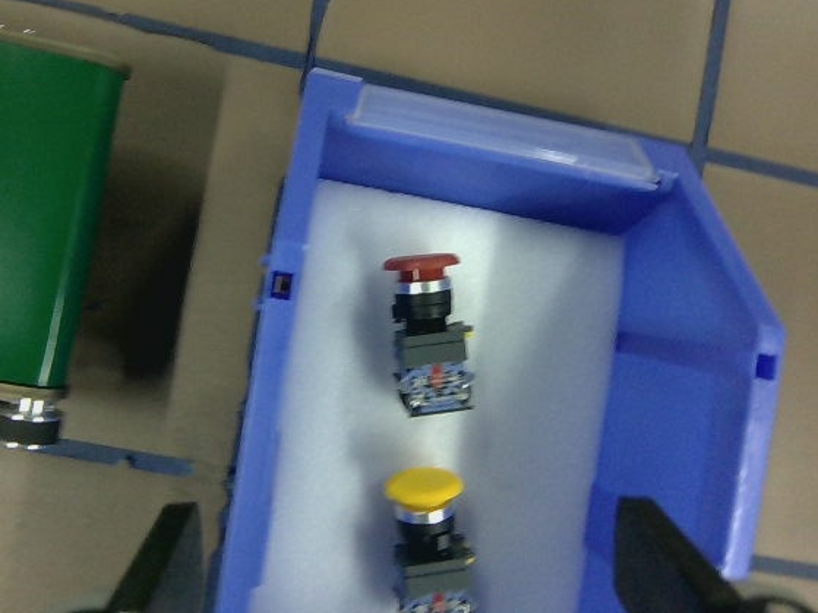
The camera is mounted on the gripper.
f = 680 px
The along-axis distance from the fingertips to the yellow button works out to 16.6 centimetres.
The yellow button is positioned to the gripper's right.
